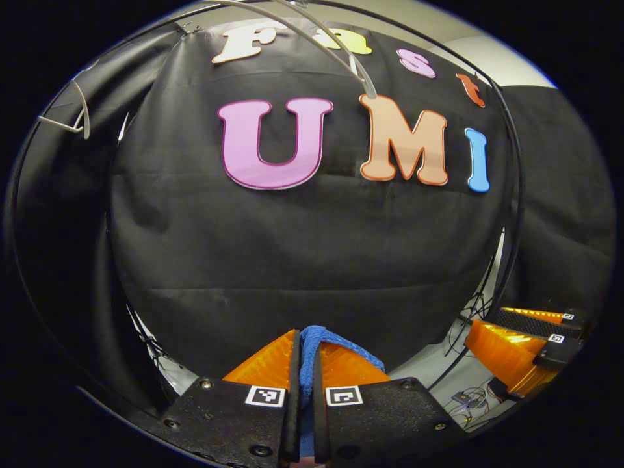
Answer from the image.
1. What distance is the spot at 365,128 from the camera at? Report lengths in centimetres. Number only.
48.2
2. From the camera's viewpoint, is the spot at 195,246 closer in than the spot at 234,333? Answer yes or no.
Yes.
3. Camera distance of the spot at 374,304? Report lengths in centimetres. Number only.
61.4
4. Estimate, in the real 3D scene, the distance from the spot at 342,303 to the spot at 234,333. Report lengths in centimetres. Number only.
36.1
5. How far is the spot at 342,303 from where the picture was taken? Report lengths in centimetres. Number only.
59.1
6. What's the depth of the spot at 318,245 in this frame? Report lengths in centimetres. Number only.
54.2
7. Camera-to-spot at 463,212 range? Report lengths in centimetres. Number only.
59.1
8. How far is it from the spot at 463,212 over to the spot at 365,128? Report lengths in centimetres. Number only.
47.2
